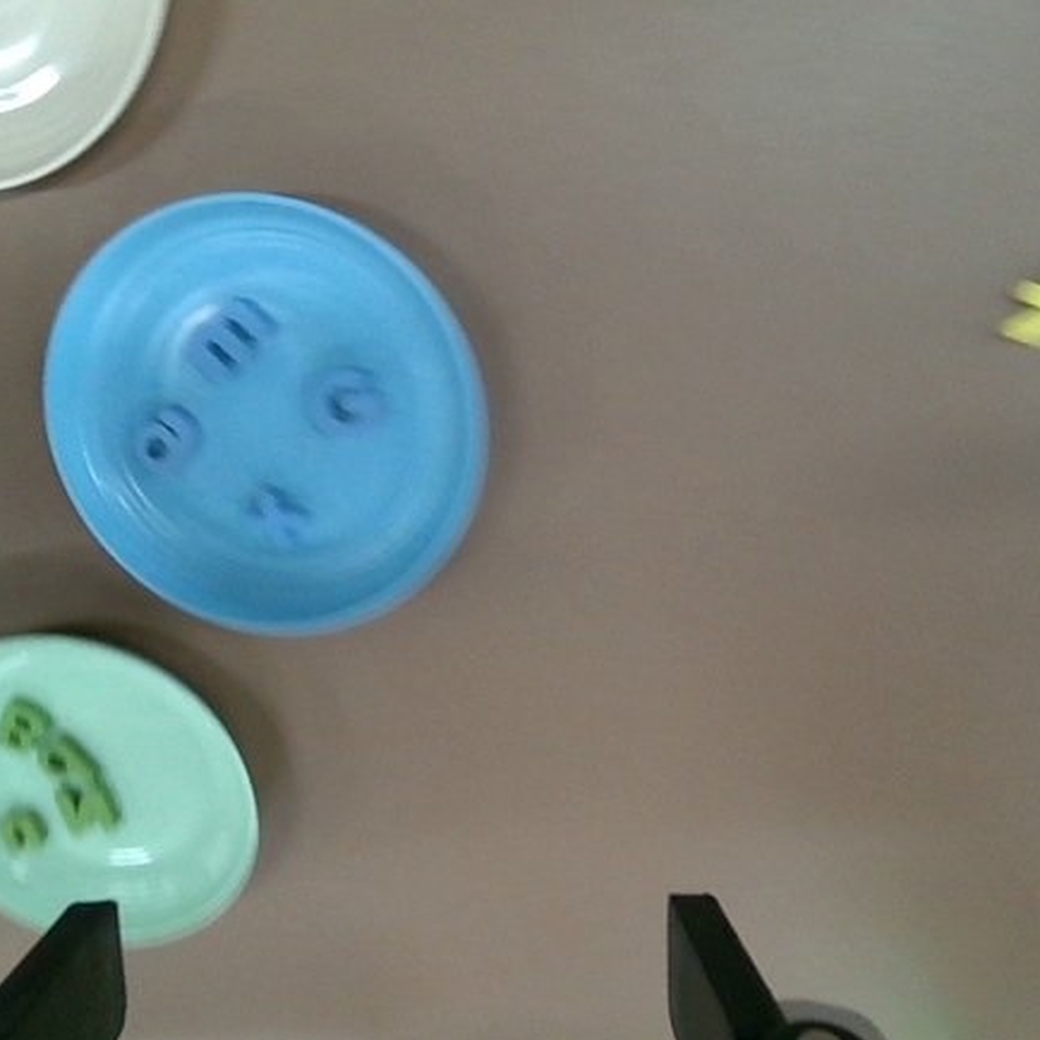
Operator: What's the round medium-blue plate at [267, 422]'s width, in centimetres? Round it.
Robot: 20 cm.
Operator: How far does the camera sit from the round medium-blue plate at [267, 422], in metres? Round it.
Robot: 0.43 m.
